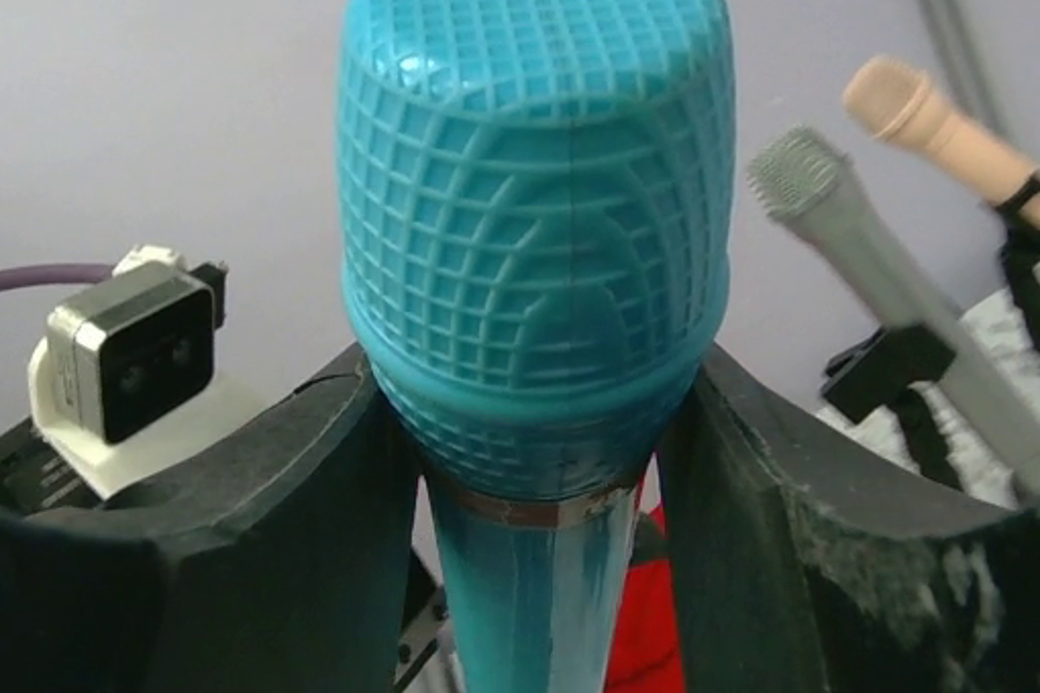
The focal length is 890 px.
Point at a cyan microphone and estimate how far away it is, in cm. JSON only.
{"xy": [537, 39], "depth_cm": 7.5}
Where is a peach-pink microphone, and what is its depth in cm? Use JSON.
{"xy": [898, 102], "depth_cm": 53.0}
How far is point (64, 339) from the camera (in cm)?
24.6
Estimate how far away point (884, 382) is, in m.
0.461
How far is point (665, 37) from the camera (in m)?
0.076
